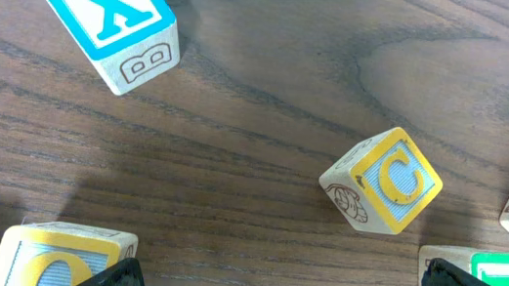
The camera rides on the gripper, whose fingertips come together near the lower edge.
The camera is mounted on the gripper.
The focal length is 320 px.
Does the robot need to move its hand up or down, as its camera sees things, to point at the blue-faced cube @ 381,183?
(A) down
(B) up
B
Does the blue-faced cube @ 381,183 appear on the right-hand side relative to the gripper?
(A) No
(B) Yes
B
